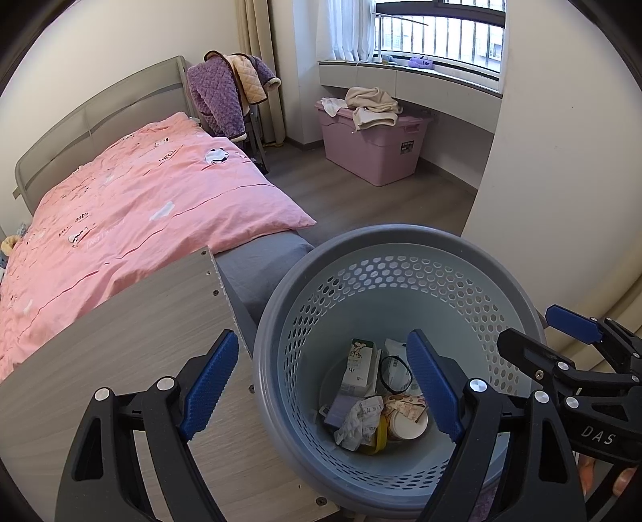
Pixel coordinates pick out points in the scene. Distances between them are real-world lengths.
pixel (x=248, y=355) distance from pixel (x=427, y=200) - 146.6 cm
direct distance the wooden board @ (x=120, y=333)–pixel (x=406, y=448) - 39.5 cm
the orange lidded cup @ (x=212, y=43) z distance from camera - not in view
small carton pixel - (x=359, y=363)
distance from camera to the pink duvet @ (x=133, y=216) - 53.0 cm
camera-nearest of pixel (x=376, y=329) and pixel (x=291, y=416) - pixel (x=291, y=416)
